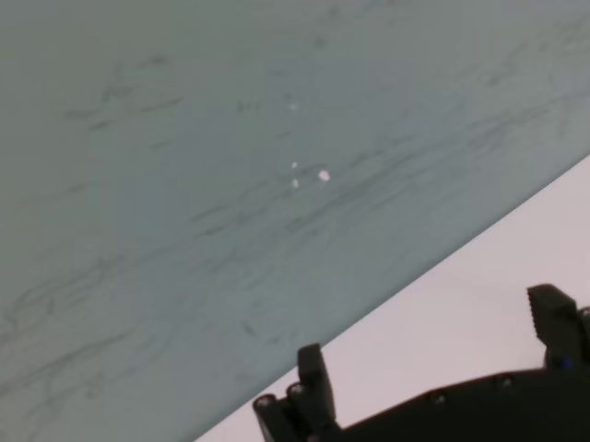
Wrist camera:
[request] Identify the one closer to the camera: the surface at [124, 188] or the surface at [464, 155]. Use a full sentence.
[reply] Of the surface at [464, 155] and the surface at [124, 188], the one nearer the lens is the surface at [124, 188].
[request] I want to know how far the surface at [29, 75] is from the camera. Use a full sentence.
[reply] Looking through the camera, the surface at [29, 75] is about 0.309 meters away.
[request] Figure out whether the surface at [434, 256] or the surface at [288, 316] is nearer the camera. Use a full sentence.
[reply] Of the surface at [288, 316] and the surface at [434, 256], the shallower in depth is the surface at [288, 316].
[request] Which of the surface at [131, 207] and the surface at [465, 34] is the camera farther from? Use a full sentence.
[reply] Of the pair the surface at [131, 207] and the surface at [465, 34], the one farther out is the surface at [465, 34].
